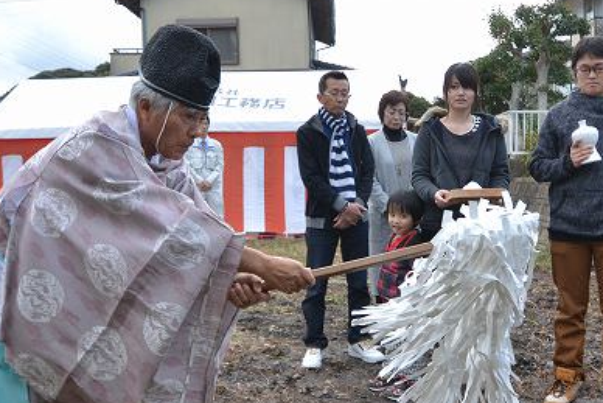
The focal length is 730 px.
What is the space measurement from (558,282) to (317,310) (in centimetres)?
150

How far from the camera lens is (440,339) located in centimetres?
309

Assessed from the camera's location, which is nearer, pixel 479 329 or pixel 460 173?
pixel 479 329

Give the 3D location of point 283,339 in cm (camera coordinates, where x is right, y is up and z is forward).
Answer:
(-12, -100, 533)

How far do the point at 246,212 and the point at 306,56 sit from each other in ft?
30.0

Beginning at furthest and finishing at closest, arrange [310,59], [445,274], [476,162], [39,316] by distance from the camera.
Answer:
[310,59]
[476,162]
[445,274]
[39,316]

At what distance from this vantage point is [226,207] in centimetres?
1174

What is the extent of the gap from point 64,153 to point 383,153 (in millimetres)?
3180

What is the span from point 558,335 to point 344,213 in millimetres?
1369

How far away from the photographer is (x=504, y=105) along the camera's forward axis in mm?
19029

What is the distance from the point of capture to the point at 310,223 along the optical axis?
14.6ft

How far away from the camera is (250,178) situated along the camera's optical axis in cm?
1160

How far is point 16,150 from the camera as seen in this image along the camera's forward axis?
473 inches

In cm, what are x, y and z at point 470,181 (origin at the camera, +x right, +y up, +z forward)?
(89, 11, 382)

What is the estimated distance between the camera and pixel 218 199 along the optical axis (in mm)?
6586

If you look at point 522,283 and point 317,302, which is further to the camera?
point 317,302

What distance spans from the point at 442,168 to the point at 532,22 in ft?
45.0

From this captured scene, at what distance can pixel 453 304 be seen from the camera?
300cm

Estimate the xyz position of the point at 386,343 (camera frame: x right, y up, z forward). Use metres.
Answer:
(0.38, -0.63, 3.22)

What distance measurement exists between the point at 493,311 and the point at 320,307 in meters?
1.67

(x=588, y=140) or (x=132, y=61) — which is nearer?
(x=588, y=140)

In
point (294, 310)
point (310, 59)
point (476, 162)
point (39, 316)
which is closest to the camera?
point (39, 316)

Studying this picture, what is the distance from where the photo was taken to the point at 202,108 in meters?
2.28
